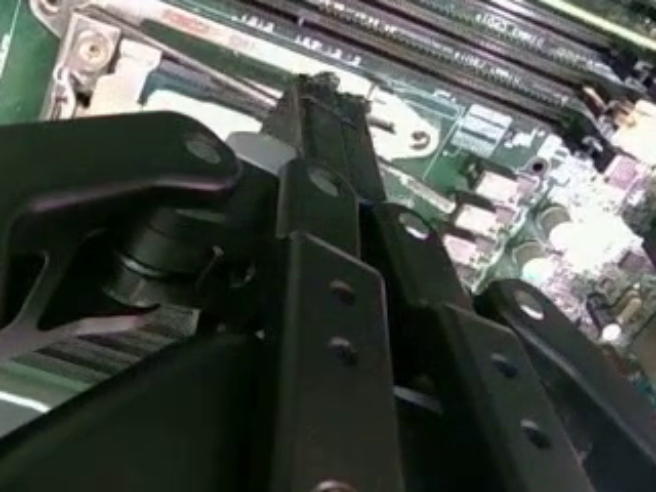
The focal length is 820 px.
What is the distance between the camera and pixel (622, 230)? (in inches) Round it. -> about 9in
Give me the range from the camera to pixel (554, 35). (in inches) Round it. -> about 7in
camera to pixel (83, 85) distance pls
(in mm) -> about 185mm
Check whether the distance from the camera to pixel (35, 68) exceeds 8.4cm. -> yes
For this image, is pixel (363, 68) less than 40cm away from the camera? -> yes
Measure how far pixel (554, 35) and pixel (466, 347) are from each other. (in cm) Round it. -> about 11cm
